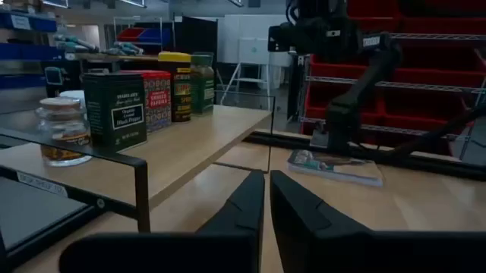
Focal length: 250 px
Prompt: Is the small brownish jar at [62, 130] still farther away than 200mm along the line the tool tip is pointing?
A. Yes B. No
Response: B

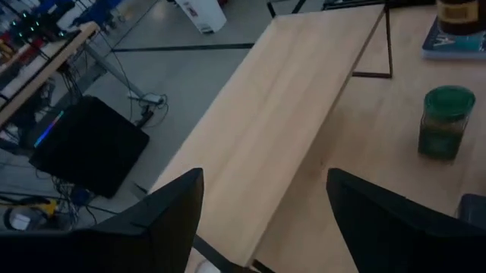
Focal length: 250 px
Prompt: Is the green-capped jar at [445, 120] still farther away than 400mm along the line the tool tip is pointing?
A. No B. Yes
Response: A

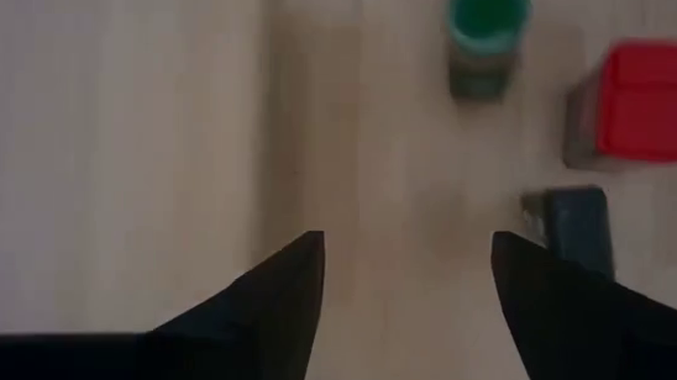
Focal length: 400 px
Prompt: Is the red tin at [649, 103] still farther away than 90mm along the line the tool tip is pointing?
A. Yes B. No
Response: A

